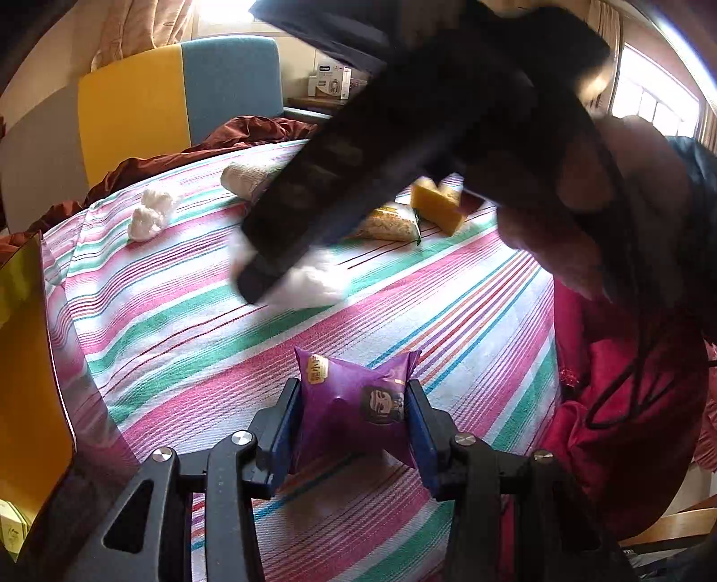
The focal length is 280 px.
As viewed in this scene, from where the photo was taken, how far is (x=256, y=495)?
61 mm

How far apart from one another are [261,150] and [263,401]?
0.435m

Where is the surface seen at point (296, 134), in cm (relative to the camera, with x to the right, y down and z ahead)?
(-15.1, -47.8, 61.8)

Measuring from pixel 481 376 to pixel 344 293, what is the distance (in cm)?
10.2

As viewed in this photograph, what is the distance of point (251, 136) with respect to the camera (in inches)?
20.63

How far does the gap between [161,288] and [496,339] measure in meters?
0.238

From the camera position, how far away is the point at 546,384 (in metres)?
0.151

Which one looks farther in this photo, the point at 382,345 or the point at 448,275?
the point at 448,275

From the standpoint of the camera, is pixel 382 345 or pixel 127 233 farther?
pixel 127 233

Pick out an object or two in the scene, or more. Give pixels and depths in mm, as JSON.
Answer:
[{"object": "striped bedsheet", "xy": [188, 323], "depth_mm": 147}, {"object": "purple snack packet", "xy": [345, 417], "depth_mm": 97}]

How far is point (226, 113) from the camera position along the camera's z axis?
0.682 meters

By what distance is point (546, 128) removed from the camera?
3.9 centimetres

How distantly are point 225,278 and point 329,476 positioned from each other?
14.2cm

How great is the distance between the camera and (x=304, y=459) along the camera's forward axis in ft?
0.331

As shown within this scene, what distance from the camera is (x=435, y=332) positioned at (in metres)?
0.168

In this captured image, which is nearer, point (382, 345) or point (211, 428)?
point (211, 428)

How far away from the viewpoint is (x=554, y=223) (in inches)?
2.74

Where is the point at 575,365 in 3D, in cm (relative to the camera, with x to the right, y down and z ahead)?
(16.5, 3.9, 15.2)
